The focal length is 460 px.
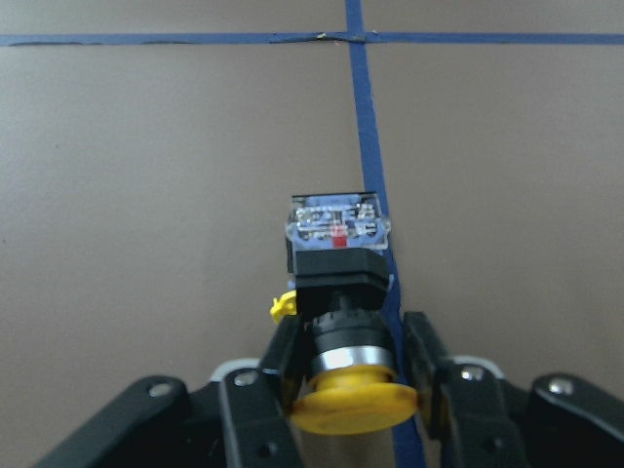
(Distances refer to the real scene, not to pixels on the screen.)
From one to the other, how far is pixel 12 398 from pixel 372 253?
135mm

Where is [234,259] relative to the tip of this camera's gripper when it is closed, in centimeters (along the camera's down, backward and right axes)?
(-2.7, -3.1, -4.7)

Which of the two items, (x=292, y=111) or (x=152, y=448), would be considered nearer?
(x=152, y=448)

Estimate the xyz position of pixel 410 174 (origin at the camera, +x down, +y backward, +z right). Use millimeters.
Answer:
(-28, -217, 43)

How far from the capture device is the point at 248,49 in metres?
0.263

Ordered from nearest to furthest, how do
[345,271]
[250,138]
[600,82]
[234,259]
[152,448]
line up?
[152,448] → [345,271] → [234,259] → [250,138] → [600,82]

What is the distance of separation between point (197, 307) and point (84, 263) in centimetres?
5.2

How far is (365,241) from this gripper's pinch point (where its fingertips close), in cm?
3.6

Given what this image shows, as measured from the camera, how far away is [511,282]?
0.188m

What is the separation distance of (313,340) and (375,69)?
0.569 feet

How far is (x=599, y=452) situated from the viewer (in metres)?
0.088

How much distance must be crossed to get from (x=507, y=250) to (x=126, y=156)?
18.0 cm

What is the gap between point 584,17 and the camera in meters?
0.289

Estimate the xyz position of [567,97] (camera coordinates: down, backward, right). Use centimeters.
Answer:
(-7.4, -24.9, 13.6)

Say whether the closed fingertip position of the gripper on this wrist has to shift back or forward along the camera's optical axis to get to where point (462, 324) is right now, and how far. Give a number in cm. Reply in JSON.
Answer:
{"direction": "forward", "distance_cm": 1.9}

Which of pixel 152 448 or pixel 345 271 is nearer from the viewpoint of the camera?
pixel 152 448

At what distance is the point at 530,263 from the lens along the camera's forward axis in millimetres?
193

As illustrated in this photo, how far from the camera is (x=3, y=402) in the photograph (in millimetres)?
157

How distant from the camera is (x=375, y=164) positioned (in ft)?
0.720

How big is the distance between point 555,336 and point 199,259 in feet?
0.475

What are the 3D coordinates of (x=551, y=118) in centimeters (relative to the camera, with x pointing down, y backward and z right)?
(-6.0, -24.0, 12.2)

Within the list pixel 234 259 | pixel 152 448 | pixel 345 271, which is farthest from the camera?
pixel 234 259

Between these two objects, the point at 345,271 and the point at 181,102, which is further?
the point at 181,102

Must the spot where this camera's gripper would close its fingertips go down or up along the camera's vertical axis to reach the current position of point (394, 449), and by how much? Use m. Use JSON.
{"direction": "down", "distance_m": 0.035}

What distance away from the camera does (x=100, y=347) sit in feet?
0.553

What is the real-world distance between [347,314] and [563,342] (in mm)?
93

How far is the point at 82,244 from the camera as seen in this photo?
191 millimetres
